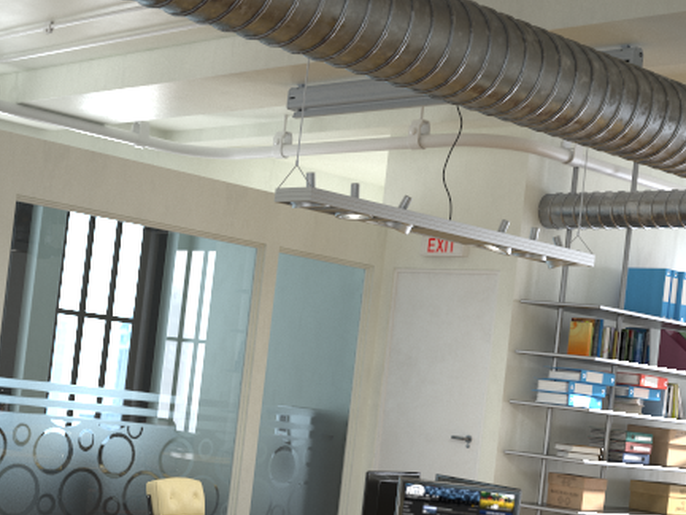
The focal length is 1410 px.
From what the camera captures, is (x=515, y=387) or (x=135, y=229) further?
(x=515, y=387)

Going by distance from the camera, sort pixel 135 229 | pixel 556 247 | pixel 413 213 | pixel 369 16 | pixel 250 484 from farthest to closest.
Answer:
1. pixel 250 484
2. pixel 135 229
3. pixel 556 247
4. pixel 413 213
5. pixel 369 16

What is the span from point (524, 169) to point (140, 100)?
3.48 meters

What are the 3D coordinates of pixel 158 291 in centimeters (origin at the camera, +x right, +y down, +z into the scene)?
(-159, 29, 1206)

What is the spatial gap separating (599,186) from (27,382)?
587cm

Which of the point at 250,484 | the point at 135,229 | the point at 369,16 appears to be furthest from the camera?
the point at 250,484

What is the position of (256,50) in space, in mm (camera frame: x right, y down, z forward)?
(-676, -1581, 10912)

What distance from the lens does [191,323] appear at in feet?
40.5

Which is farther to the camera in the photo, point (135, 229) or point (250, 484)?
point (250, 484)

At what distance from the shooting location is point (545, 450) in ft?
42.8

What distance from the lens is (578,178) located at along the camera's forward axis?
1369cm

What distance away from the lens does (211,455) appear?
12.5m

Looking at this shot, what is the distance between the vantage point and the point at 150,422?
1201 cm

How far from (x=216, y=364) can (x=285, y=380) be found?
2.89 feet

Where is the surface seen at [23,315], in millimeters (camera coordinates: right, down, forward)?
(-2543, 458, 11021)

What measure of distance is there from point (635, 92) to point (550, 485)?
568 centimetres

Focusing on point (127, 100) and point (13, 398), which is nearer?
point (13, 398)

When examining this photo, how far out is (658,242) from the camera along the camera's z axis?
48.2ft

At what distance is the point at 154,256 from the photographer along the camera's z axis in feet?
39.5

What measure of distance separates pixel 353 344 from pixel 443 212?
1.52 metres

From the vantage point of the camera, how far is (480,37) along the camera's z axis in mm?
7255

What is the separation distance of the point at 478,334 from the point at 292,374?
1.71m

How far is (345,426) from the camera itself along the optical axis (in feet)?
45.3
